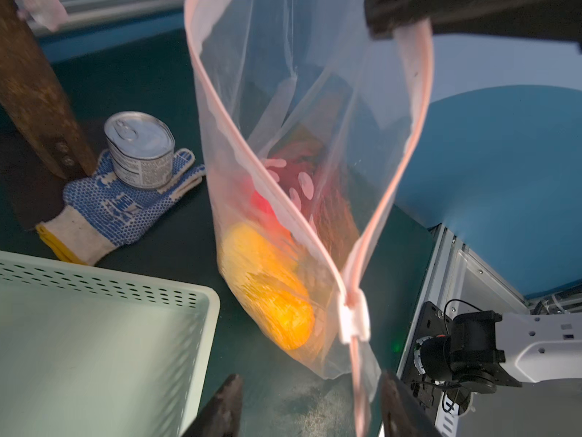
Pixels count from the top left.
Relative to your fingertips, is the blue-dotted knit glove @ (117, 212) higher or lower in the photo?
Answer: higher
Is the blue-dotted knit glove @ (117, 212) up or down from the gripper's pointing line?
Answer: down
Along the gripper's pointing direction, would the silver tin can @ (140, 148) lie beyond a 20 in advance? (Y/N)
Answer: N
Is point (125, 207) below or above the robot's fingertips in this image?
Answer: above
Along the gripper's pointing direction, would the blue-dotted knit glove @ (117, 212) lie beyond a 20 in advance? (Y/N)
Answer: N
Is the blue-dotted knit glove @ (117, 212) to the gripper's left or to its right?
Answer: left
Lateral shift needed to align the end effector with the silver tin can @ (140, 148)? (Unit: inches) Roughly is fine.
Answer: left 8 in
